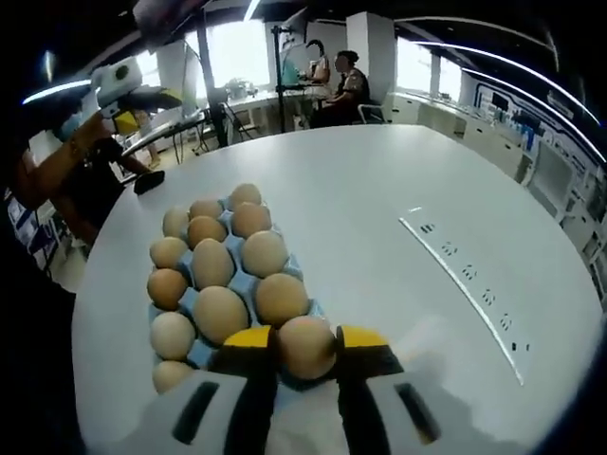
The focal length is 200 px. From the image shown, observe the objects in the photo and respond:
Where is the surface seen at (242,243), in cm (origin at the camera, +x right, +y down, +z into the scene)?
(-6.0, 0.9, 17.9)

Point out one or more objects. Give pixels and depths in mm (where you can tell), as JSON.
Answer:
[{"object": "egg tray", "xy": [295, 272]}, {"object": "table", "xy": [379, 180], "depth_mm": 319}, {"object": "power strip", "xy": [469, 284], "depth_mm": 164}]

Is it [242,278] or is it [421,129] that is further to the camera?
[421,129]

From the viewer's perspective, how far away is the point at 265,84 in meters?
3.178

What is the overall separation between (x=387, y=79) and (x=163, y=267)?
4481 millimetres

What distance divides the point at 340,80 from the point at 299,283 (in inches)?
87.50

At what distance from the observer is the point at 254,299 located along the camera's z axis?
137 mm

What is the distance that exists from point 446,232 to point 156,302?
0.338m

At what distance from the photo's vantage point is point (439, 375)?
106 mm

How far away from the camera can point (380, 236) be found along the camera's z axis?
225 millimetres

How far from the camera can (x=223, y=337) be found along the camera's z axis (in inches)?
4.36

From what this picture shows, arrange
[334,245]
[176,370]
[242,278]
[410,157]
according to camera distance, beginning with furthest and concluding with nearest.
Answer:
[410,157] → [334,245] → [242,278] → [176,370]

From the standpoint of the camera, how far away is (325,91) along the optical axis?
1622 mm

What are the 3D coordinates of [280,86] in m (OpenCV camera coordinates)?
(-0.213, -1.202, 1.298)

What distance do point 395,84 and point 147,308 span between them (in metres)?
4.813

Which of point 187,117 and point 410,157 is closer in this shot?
point 410,157

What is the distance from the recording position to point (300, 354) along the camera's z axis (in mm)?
89

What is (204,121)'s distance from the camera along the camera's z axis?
53.9 centimetres
